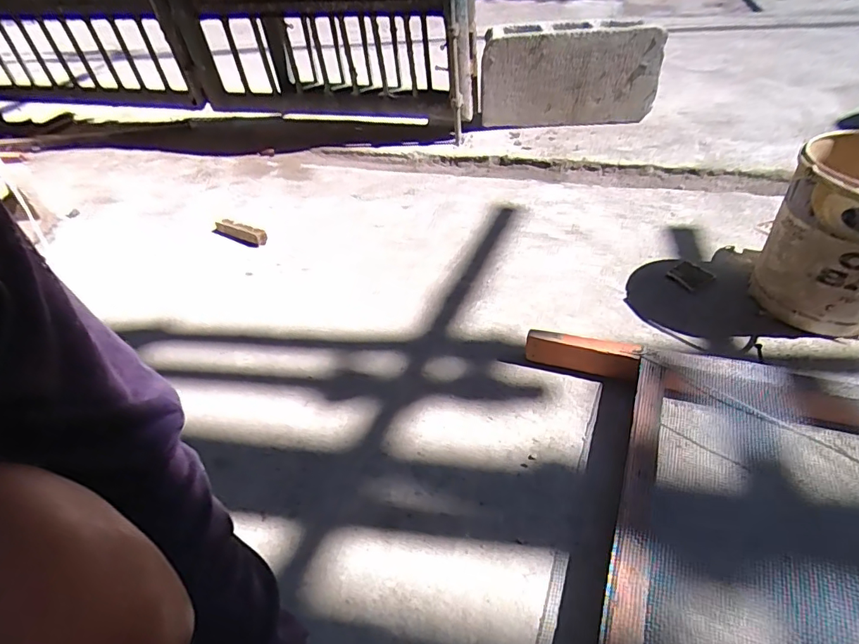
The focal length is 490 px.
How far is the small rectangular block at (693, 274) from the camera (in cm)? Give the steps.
Opposite edges: (673, 266), (706, 286)
Physical span ≈ 5.9 cm
Apparent span = √((706 - 673)² + (286 - 266)²) = 39 px
Depth = focal length · physical span / apparent span = 490 · 5.9 / 39 = 74.1 cm
